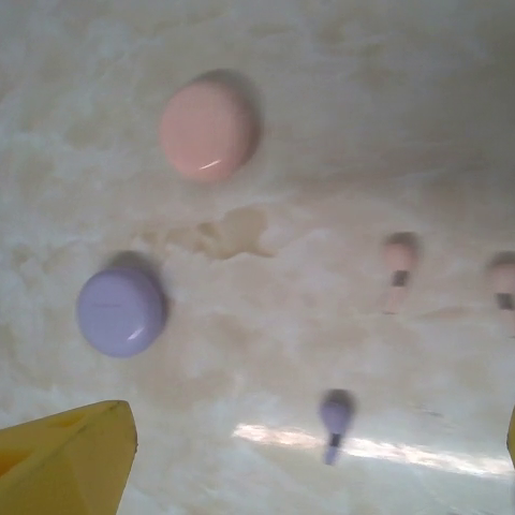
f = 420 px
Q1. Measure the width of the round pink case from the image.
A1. The round pink case: about 53 millimeters.

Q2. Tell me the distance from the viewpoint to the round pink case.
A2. 204 millimeters or so.

